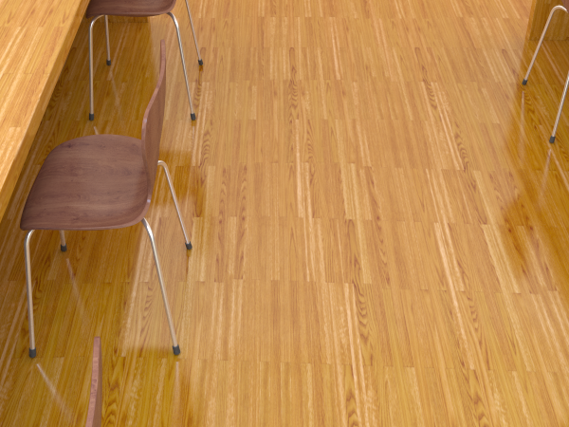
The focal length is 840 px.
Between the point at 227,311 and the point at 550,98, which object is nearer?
the point at 227,311

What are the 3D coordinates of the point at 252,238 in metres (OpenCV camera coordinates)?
(-0.09, 0.07, 2.52)

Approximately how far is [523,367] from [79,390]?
3.64 feet

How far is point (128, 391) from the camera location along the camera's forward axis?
2.07 meters

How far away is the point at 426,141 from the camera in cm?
293

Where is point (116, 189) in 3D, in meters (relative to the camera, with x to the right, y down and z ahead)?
(-0.41, -0.06, 2.10)

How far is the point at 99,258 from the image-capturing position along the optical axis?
2.46 metres

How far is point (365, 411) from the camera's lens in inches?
79.3

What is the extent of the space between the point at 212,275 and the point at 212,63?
1254 millimetres

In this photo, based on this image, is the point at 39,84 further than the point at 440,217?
No

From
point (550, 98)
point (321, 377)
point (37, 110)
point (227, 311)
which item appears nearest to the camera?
point (37, 110)

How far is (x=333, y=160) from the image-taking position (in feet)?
9.32

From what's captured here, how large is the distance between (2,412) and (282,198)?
3.46ft

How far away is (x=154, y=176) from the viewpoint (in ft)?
6.58

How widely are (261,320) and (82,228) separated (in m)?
0.57

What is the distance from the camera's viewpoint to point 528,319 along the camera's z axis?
2248mm

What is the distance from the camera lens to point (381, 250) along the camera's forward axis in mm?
2473

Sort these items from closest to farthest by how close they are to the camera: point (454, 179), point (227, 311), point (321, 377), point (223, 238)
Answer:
point (321, 377) → point (227, 311) → point (223, 238) → point (454, 179)

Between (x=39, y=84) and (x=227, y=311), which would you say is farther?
(x=227, y=311)

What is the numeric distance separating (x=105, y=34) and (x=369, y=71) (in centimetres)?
103

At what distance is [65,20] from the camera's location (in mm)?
2305

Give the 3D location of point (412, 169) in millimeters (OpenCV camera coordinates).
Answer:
(427, -148, 2798)

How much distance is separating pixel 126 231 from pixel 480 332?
1082 mm
